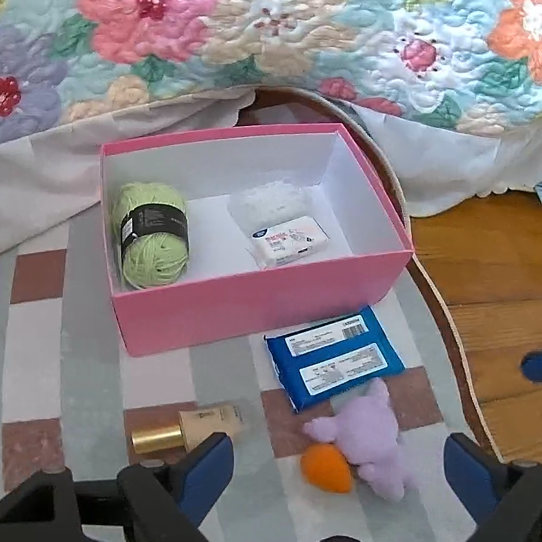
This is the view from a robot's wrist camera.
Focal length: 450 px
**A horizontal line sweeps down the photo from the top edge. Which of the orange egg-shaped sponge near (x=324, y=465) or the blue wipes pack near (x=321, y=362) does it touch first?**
the blue wipes pack

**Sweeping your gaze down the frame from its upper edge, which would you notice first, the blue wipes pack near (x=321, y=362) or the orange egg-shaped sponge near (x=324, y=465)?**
the blue wipes pack

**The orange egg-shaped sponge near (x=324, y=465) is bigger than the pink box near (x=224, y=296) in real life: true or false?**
false

